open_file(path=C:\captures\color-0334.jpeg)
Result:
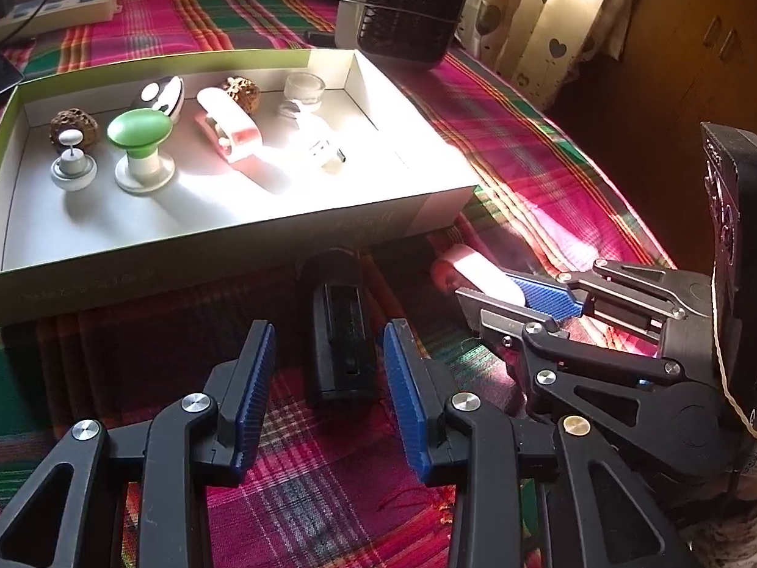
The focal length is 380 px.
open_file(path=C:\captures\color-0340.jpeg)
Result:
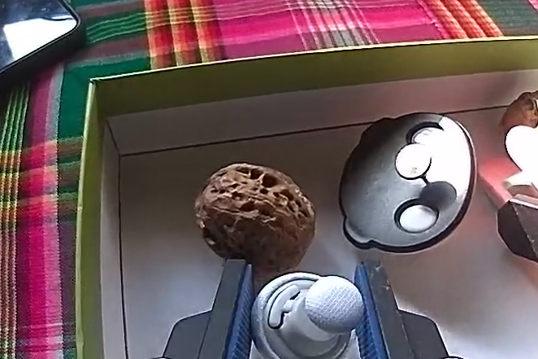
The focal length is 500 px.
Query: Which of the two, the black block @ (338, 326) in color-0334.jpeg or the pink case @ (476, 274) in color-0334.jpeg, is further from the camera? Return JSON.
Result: {"value": "pink case"}
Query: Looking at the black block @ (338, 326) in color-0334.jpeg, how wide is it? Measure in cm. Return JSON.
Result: {"value_cm": 2.1}
